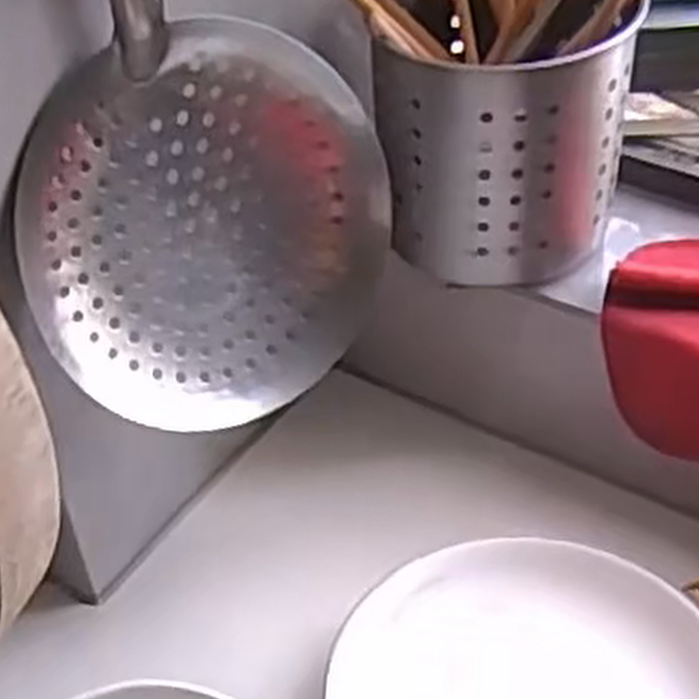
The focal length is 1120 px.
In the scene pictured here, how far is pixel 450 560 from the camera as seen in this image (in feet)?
1.831

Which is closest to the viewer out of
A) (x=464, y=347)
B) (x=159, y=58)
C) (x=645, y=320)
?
(x=159, y=58)

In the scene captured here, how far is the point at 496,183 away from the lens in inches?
21.24

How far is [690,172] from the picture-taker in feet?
2.174

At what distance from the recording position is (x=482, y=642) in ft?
1.757

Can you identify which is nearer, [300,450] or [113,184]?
[113,184]

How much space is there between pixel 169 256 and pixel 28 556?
0.514 feet

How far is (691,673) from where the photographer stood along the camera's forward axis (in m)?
0.502

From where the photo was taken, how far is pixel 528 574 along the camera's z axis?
55.3 cm

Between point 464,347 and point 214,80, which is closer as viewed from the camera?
point 214,80

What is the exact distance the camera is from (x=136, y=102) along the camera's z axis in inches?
18.12

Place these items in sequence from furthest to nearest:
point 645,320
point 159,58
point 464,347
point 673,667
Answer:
point 464,347 > point 645,320 > point 673,667 > point 159,58

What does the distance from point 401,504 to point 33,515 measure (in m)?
0.336

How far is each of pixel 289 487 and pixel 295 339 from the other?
0.583 feet

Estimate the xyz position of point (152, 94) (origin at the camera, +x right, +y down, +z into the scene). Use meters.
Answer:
(-0.080, -0.103, 0.463)

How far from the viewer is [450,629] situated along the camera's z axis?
1.776 ft

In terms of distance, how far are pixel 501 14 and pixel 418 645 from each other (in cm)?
31.3

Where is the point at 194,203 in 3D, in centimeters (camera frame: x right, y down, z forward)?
(-6.7, -6.3, 48.8)

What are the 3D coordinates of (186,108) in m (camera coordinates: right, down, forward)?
(-0.068, -0.100, 0.473)

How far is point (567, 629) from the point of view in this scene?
1.754 feet

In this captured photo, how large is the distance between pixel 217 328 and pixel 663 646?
9.91 inches

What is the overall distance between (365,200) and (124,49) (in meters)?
0.121

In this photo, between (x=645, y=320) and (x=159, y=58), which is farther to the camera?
(x=645, y=320)
